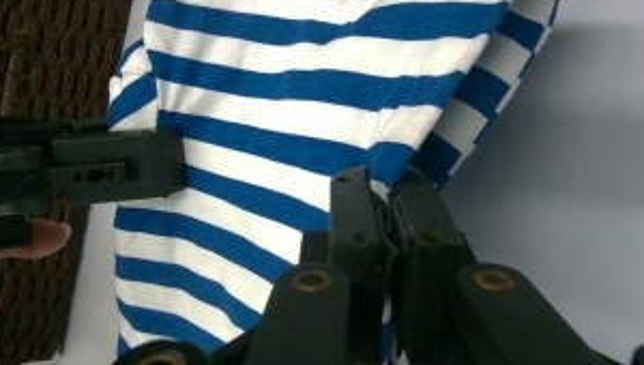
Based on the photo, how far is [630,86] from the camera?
0.455ft

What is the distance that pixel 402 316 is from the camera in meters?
0.077

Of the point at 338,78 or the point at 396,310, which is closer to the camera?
the point at 396,310

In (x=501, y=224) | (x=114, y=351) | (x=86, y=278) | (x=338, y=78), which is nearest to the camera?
(x=338, y=78)

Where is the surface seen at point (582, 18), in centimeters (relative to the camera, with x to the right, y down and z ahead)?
(8.6, -5.4, 15.0)

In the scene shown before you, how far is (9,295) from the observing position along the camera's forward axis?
34.9 centimetres

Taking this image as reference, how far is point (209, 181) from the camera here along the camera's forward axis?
160 mm

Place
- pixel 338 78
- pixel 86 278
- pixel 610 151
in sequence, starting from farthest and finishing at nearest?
1. pixel 86 278
2. pixel 610 151
3. pixel 338 78

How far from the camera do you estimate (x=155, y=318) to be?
172 millimetres

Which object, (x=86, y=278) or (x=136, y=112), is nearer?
(x=136, y=112)

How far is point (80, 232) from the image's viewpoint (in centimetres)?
37.4

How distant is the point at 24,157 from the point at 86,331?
10.26 inches

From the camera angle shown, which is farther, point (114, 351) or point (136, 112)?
point (114, 351)

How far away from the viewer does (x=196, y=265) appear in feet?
0.532

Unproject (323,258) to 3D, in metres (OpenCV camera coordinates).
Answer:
(0.000, 0.014, 0.086)

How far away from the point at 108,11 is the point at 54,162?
0.254 m

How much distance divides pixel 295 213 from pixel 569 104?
0.320 ft

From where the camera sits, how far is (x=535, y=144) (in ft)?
0.510

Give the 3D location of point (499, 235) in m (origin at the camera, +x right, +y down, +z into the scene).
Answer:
(0.062, 0.018, 0.161)

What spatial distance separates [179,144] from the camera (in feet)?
0.540

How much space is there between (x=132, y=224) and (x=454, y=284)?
13.6 centimetres

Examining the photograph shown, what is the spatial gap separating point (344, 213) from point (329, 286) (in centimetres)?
1.9

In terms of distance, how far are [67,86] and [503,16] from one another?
0.347 meters
